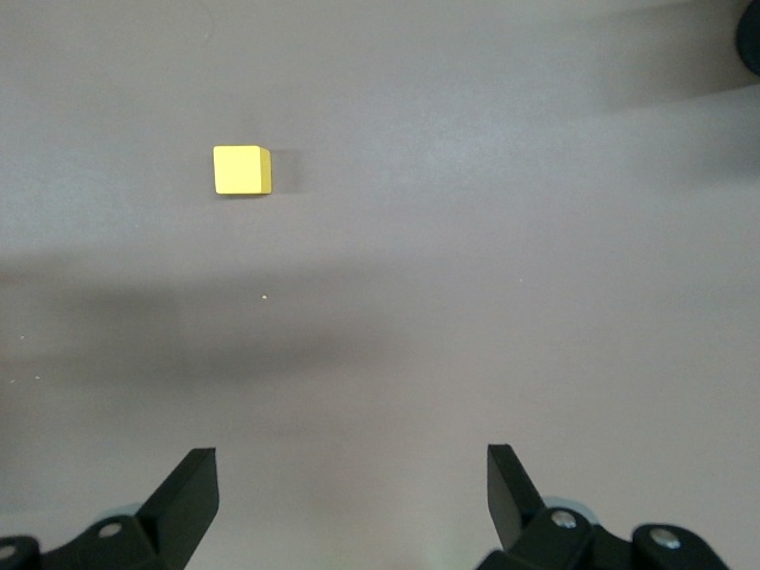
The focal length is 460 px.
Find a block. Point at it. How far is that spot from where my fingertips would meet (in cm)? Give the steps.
Where the fingertips would meet: at (352, 454), depth ≈ 16.4 cm
Block: at (241, 170), depth ≈ 48.6 cm
Forward = object depth - fingertip depth = 48.6 - 16.4 = 32.2 cm
Right of the fingertips ≈ -13.9 cm
Down from the fingertips ≈ -18.3 cm
Straight-line distance = √(forward² + right² + down²) = √(32.2² + (-13.9)² + (-18.3)²) = 39.6 cm
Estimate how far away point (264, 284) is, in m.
0.56
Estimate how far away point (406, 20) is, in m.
0.51
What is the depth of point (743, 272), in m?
0.56
